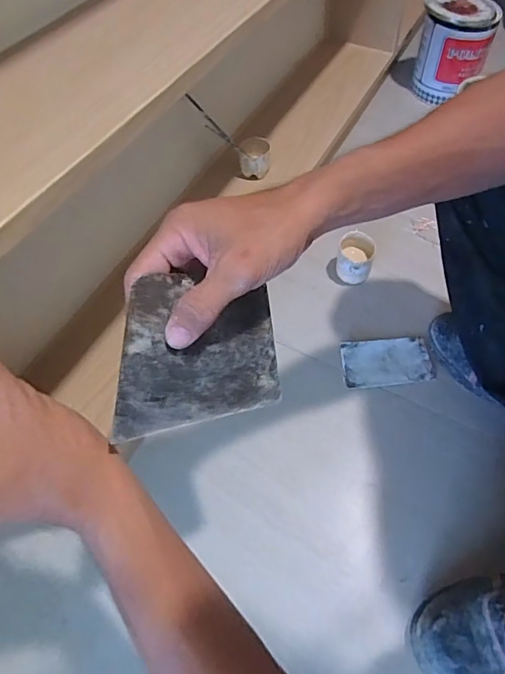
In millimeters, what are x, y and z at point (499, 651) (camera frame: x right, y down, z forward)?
(260, 316, 509)

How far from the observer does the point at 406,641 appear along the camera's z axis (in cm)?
56.9

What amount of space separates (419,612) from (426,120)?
52.8cm

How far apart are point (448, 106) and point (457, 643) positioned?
0.530 meters

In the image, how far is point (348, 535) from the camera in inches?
24.64

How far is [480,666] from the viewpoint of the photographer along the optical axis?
0.507 meters

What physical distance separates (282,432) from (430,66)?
0.929 metres

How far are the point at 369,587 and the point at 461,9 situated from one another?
44.75 inches

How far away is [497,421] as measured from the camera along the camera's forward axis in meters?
0.667

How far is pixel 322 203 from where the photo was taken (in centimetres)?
28.4

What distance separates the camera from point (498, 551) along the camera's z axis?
0.587 metres

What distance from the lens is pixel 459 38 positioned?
2.931ft

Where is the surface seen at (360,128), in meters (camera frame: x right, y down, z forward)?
(0.251, -0.487, 0.970)

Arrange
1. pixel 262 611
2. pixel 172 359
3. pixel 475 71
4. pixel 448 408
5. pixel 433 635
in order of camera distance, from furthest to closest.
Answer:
pixel 475 71 > pixel 448 408 > pixel 262 611 > pixel 433 635 > pixel 172 359

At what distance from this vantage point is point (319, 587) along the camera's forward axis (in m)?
0.604

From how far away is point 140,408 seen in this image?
0.952 ft

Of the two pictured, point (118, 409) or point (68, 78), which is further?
point (68, 78)

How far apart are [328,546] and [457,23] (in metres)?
1.050

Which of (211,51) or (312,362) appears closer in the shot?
(211,51)

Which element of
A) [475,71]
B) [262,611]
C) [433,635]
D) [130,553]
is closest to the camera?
[130,553]

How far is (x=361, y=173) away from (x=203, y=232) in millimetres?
112

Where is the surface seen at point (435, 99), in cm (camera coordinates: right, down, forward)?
(46.4, -60.5, 103.2)

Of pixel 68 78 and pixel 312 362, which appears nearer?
pixel 68 78
